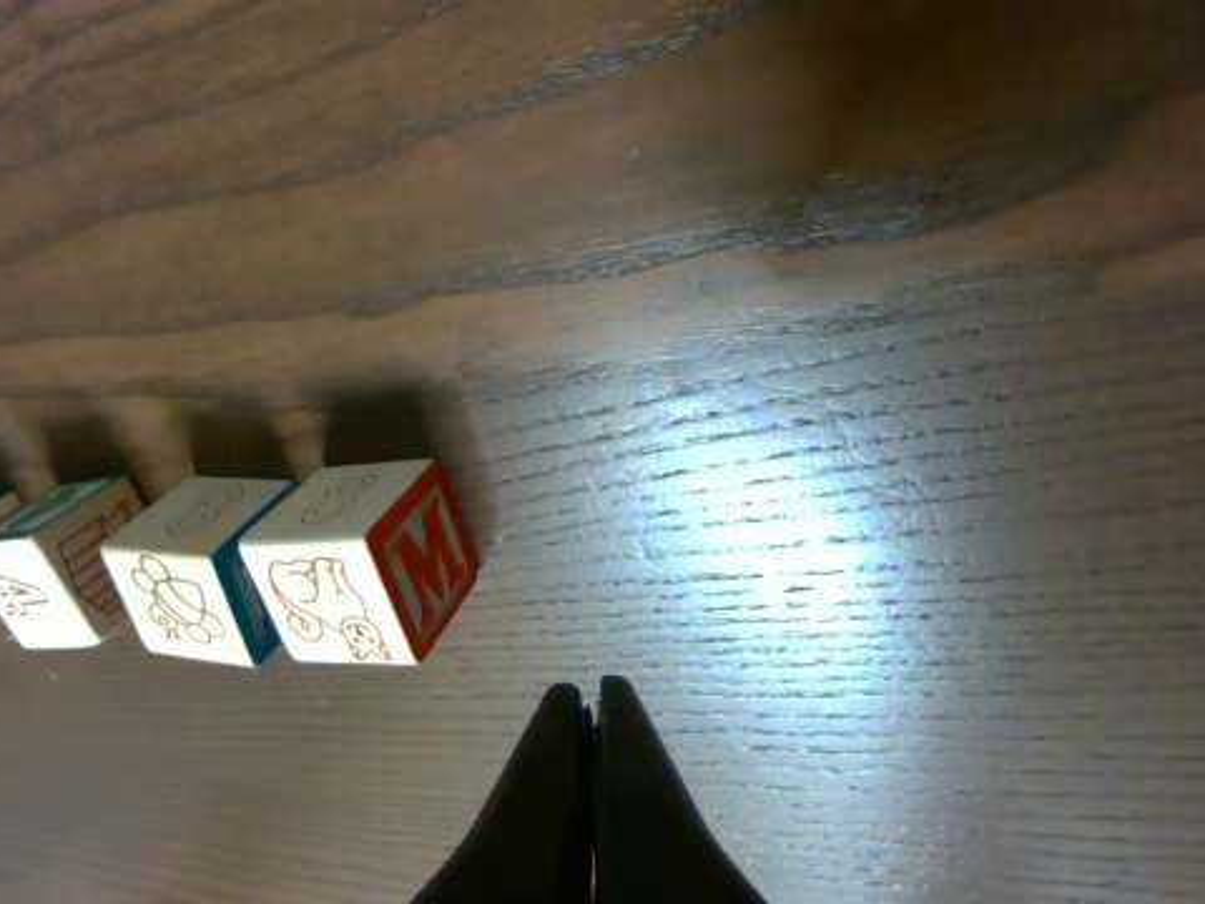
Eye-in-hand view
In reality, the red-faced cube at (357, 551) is 1.6 inches wide.
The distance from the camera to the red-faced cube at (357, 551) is 5.7 inches.
